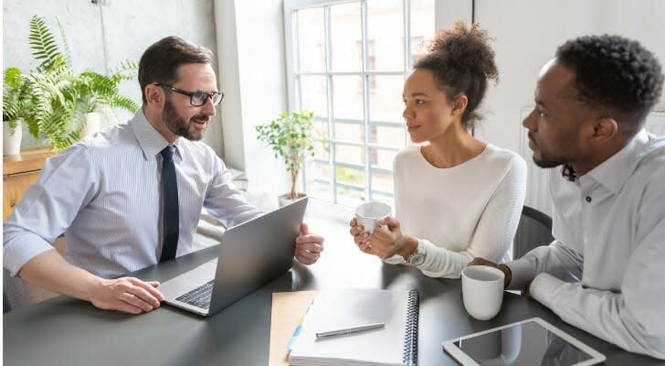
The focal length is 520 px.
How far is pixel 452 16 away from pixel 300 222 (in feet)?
4.38

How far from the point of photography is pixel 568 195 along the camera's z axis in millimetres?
1258

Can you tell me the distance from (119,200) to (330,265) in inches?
26.7

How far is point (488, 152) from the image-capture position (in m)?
1.59

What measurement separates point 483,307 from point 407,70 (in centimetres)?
189

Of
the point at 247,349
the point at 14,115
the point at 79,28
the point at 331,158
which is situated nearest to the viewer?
the point at 247,349

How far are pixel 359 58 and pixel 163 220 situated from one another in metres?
1.79

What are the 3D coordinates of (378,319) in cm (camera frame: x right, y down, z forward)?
(9, 28, 105)

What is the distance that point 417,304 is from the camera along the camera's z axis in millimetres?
1134

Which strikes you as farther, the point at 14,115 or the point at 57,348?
the point at 14,115

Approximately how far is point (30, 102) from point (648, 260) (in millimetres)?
2394

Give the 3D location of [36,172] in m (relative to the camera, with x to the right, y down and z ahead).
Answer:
(-1.32, -0.05, 2.29)

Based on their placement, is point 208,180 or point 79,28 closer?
point 208,180

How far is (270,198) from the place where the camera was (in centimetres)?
312

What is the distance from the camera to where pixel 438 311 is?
3.65 ft

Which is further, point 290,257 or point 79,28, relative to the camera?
point 79,28

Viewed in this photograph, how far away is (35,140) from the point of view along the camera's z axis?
2602mm

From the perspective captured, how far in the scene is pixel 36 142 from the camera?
259 centimetres

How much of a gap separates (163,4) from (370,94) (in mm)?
1333

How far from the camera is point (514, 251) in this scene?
174 cm

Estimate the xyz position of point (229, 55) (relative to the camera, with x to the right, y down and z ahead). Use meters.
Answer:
(-0.65, -0.80, 3.25)

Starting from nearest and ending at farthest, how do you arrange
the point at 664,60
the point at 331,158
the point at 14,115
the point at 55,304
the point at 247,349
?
the point at 247,349
the point at 55,304
the point at 664,60
the point at 14,115
the point at 331,158

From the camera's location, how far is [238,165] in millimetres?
3414
